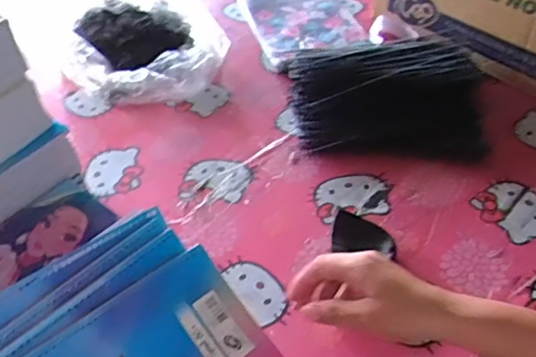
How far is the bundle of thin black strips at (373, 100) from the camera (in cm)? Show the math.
Edge pixels: (289, 100), (478, 100)
True span ≈ 23.7 cm
Span in the image = 478 − 289 = 189 px
Focal length ≈ 550 px
Depth = focal length × true span ÷ span in the image = 550 × 23.7 ÷ 189 = 69.0 cm
